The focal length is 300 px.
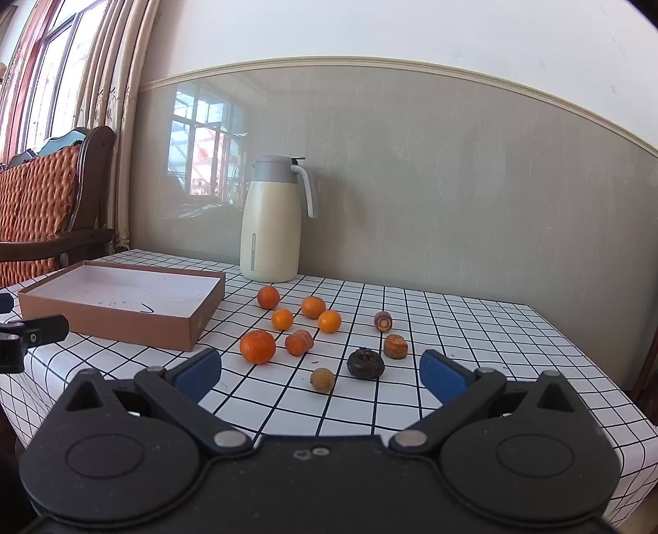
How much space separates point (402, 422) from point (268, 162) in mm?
553

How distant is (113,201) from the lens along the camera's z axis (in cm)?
82.1

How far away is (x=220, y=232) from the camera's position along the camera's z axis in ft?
2.696

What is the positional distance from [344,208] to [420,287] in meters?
0.272

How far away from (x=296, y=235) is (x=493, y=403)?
0.628 m

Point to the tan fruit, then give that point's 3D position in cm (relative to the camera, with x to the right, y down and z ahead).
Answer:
[321,380], at (0.0, 10.3, 30.3)

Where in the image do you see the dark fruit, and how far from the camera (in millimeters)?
[365,363], 338 millimeters

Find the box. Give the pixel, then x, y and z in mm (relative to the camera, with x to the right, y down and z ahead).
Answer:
(123, 324), at (-258, 58, 339)

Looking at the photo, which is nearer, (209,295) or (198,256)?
(209,295)

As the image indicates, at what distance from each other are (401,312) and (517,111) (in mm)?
603

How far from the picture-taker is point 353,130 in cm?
68.7

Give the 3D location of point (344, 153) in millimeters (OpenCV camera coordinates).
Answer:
(55, -309, 705)

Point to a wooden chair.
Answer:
[49, 197]

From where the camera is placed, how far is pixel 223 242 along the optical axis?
825 mm

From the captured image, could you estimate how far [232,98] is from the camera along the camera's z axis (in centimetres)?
72.7

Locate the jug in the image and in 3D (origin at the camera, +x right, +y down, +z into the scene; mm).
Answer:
[269, 221], at (-108, -123, 633)

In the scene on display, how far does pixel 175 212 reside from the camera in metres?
0.842

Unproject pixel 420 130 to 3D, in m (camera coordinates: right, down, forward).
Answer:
(0.240, -0.359, 0.652)

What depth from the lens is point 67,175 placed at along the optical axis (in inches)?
26.97

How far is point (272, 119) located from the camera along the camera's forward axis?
0.721 m

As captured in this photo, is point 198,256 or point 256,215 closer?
point 256,215

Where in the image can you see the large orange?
(257, 346)

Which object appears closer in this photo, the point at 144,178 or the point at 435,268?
the point at 435,268
